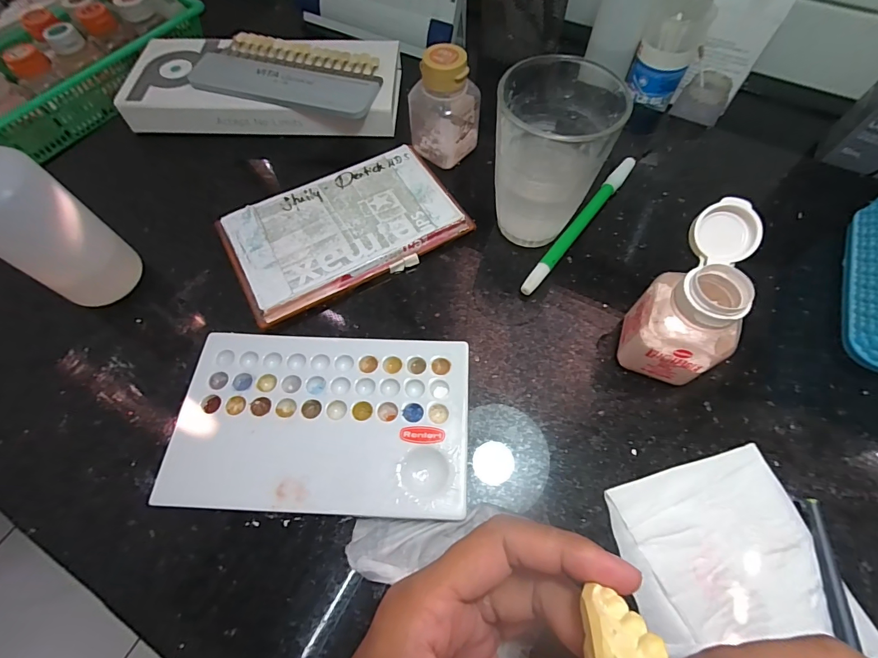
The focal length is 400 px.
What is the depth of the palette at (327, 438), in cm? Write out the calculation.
Edge pixels: (176, 420), (468, 432)
True span across the view ≈ 15.7 cm
Span in pixels = √((468 - 176)² + (432 - 420)²) = 292 px
Depth = focal length × true span / span in pixels = 400 × 15.7 / 292 = 21.5 cm
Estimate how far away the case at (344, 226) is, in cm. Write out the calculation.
Edge pixels: (237, 278), (447, 190)
True span across the view ≈ 15.5 cm
Span in pixels = √((447 - 237)² + (278 - 190)²) = 228 px
Depth = focal length × true span / span in pixels = 400 × 15.5 / 228 = 27.2 cm
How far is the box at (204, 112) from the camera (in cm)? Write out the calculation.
Edge pixels: (119, 88), (399, 91)
True span across the view ≈ 23.0 cm
Span in pixels = √((399 - 119)² + (91 - 88)²) = 280 px
Depth = focal length × true span / span in pixels = 400 × 23.0 / 280 = 32.9 cm
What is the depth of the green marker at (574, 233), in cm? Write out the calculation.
Edge pixels: (633, 157), (522, 293)
True span across the view ≈ 12.2 cm
Span in pixels = √((633 - 522)² + (293 - 157)²) = 176 px
Depth = focal length × true span / span in pixels = 400 × 12.2 / 176 = 27.7 cm
